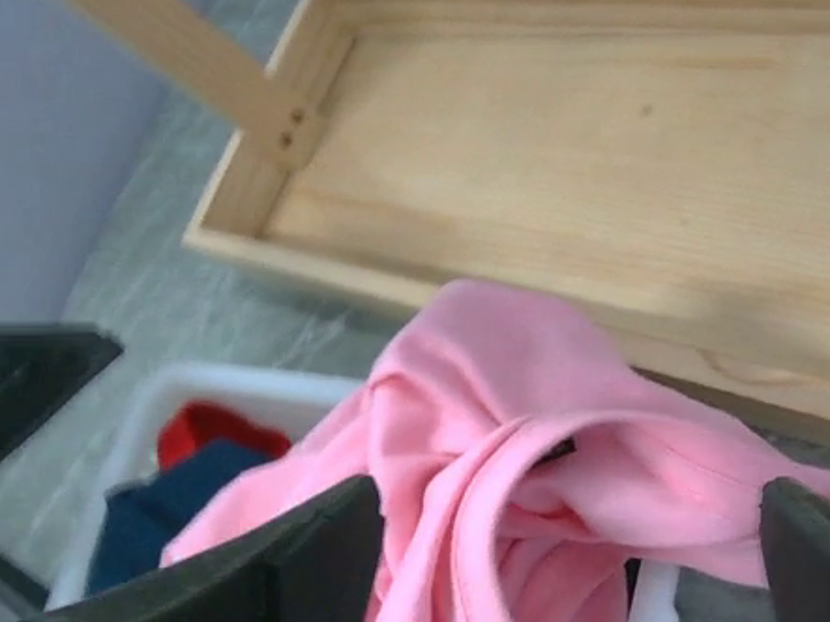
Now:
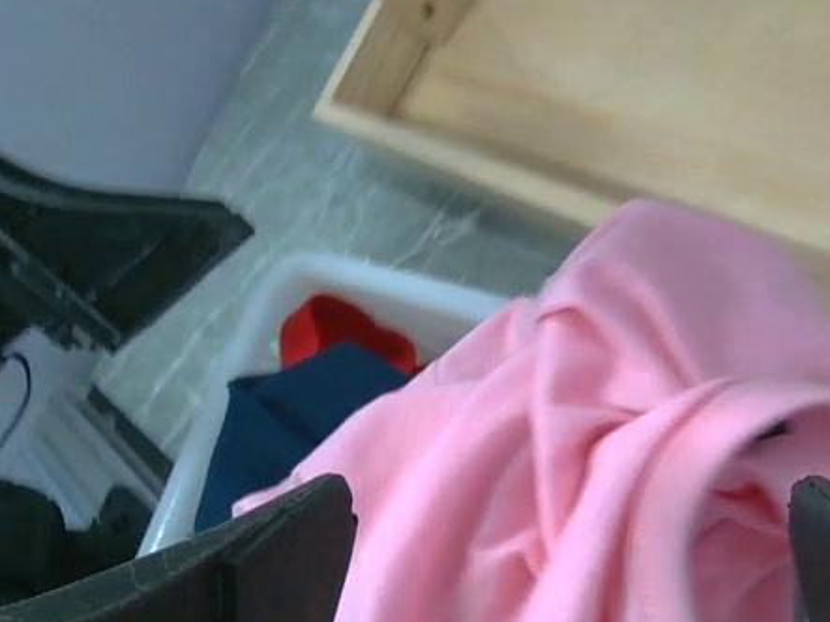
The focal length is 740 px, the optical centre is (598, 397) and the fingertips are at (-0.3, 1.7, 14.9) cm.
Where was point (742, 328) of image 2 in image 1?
[541, 374]
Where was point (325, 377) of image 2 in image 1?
[200, 474]
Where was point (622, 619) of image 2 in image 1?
out of view
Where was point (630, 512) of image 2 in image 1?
[451, 533]
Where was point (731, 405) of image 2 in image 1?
[526, 435]
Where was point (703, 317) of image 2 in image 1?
[507, 368]
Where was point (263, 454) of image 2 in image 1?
[139, 548]
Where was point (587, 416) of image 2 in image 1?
[417, 463]
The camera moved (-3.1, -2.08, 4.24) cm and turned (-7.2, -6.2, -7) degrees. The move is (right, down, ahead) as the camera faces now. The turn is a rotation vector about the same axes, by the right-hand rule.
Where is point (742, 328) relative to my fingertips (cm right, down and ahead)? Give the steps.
Same point in image 1: (541, 374)
Lens distortion: small
Without the rotation = (541, 374) rotated by (7.2, 6.2, 7) degrees = (630, 278)
Disparity in x = 630 - 742 = -112 px
Pixels from centre = 630 - 598 = 32 px
Depth = (focal length * move right - pixels from centre * move ahead) / disparity = (740 * (-3.1) - 32 * 4.24) / (-112) = (-2294 - 135.68) / (-112) = -2429.68 / (-112) = 21.7 cm
Right of the camera = (x - centre x) * depth / focal length = (742 - 598) * 21.7 / 740 = 4.2 cm
Down from the camera = (y - centre y) * depth / focal length = (328 - 397) * 21.7 / 740 = -2.0 cm
From the fingertips = (right, down, depth) - fingertips = (4.2, -2.0, 21.7) - (-0.3, 1.7, 14.9) = (4.5, -3.7, 6.8) cm
Between the fingers? no
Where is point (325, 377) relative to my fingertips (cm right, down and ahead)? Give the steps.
Same point in image 1: (200, 474)
Lens distortion: small
Without the rotation = (200, 474) rotated by (7.2, 6.2, 7) degrees = (298, 338)
Disparity in y = 338 - 377 = -39 px
Pixels from centre = 338 - 397 = -59 px
Depth = (focal length * move down - pixels from centre * move ahead) / disparity = (740 * (-2.08) - (-59) * 4.24) / (-39) = (-1539.2 - (-250.16)) / (-39) = -1289.04 / (-39) = 33.1 cm
Right of the camera = (x - centre x) * depth / focal length = (325 - 598) * 33.1 / 740 = -12.2 cm
Down from the camera = (y - centre y) * depth / focal length = (377 - 397) * 33.1 / 740 = -0.9 cm
From the fingertips = (right, down, depth) - fingertips = (-12.2, -0.9, 33.1) - (-0.3, 1.7, 14.9) = (-11.9, -2.6, 18.2) cm
Between the fingers? no
